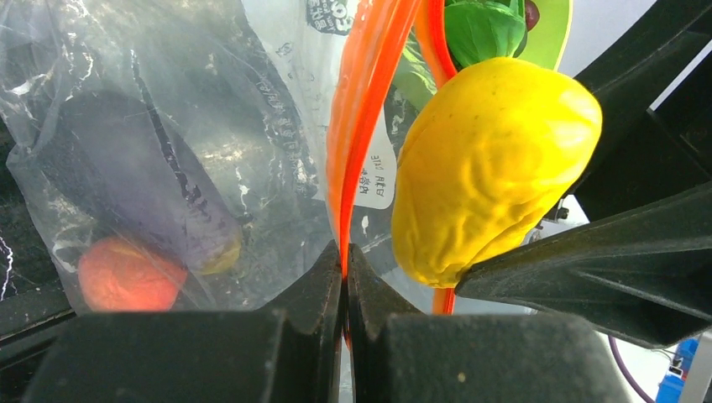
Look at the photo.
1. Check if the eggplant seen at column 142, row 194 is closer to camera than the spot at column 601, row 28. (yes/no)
yes
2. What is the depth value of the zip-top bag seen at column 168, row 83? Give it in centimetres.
27.2 cm
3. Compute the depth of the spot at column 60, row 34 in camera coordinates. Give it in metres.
0.226 m
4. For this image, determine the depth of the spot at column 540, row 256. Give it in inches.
4.6 in
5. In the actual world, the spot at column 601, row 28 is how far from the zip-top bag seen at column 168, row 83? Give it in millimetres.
701 mm
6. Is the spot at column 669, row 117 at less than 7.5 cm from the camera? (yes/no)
no
